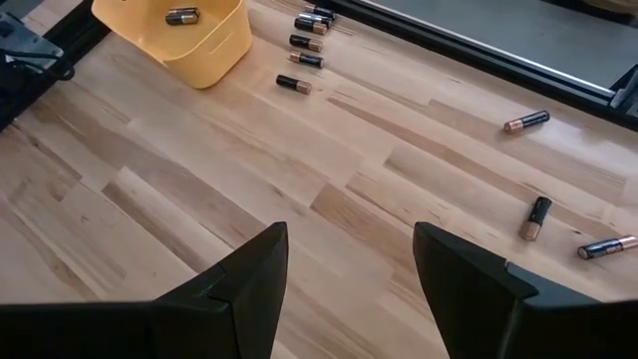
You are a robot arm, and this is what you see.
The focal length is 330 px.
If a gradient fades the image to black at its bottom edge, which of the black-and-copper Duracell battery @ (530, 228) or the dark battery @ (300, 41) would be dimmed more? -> The black-and-copper Duracell battery
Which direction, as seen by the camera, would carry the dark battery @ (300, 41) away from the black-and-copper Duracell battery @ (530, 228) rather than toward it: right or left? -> Left
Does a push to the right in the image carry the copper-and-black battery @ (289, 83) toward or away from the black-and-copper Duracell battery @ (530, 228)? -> Toward
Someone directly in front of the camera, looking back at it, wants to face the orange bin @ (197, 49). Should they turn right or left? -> Right
